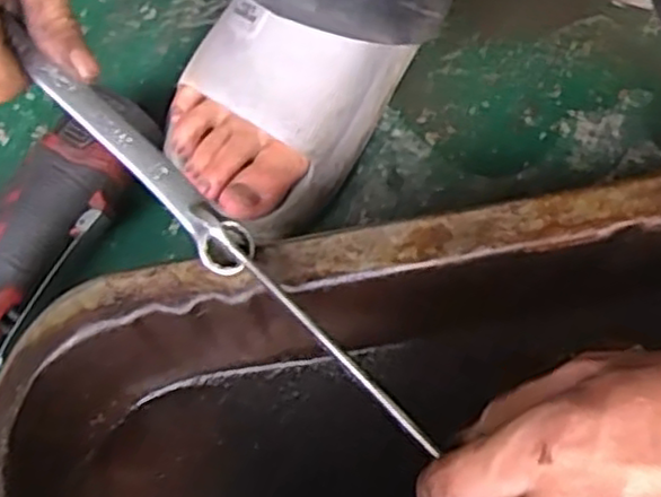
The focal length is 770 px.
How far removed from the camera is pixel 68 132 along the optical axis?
41.7 centimetres

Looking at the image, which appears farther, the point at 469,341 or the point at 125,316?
the point at 469,341

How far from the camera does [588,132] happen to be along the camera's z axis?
464 millimetres

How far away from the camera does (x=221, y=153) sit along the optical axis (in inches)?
16.52

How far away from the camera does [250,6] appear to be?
414 millimetres

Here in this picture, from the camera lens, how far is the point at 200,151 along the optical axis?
42.5 cm

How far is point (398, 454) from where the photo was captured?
15.72 inches

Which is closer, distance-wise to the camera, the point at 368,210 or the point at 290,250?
the point at 290,250

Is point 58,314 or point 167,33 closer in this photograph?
point 58,314

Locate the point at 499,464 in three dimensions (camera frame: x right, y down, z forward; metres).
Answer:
(0.046, 0.059, 0.224)

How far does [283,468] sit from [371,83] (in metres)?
0.212

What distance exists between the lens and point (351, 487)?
0.398 metres

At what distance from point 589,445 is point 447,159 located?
0.273 m

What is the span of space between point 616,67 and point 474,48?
0.288 feet

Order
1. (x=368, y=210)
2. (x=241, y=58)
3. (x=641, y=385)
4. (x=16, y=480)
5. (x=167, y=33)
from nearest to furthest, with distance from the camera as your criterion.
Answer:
(x=641, y=385) → (x=16, y=480) → (x=241, y=58) → (x=368, y=210) → (x=167, y=33)

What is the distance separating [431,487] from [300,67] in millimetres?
242

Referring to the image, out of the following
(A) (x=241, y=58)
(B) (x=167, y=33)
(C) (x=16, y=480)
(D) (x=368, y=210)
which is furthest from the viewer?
(B) (x=167, y=33)

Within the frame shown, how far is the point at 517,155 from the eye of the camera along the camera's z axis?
1.509 feet

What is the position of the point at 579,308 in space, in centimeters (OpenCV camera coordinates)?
(13.1, 3.1, 42.0)

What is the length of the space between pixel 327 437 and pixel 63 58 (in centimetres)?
22.5

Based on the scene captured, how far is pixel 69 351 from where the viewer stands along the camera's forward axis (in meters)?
0.325

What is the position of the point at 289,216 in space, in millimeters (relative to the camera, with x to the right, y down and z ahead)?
(-23, -19, 432)

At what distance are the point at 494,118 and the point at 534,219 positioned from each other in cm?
15.2
